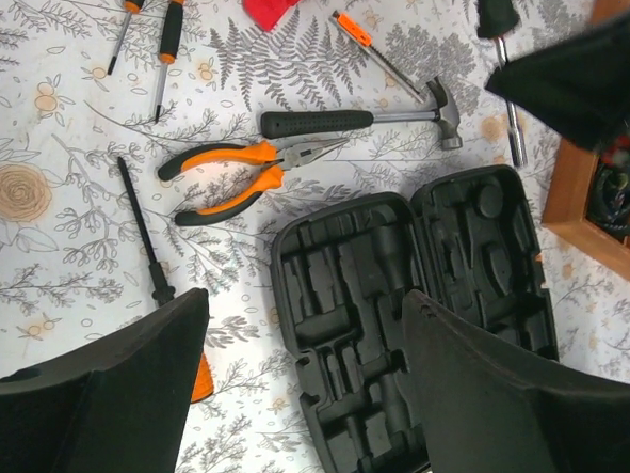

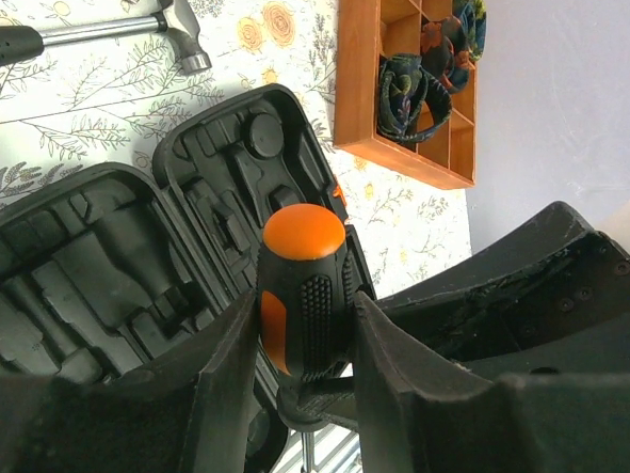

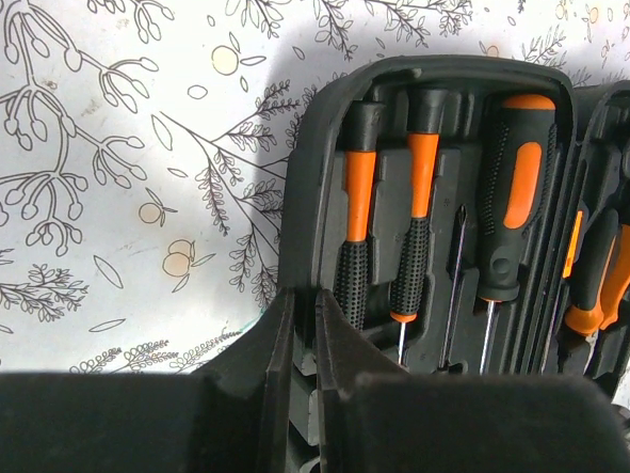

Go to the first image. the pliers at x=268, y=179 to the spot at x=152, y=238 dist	10 cm
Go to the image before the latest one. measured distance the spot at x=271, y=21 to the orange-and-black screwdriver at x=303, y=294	33 cm
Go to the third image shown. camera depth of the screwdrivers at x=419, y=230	16 cm
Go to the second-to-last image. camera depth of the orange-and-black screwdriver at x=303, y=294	11 cm
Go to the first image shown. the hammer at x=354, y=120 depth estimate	37 cm
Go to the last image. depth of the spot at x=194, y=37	13 cm
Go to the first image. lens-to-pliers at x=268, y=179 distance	33 cm
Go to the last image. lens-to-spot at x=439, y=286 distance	18 cm
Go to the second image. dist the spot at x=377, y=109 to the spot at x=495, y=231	42 cm
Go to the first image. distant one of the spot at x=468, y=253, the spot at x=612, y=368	The spot at x=612, y=368
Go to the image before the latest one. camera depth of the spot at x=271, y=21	37 cm
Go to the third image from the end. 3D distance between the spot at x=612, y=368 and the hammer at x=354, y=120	50 cm
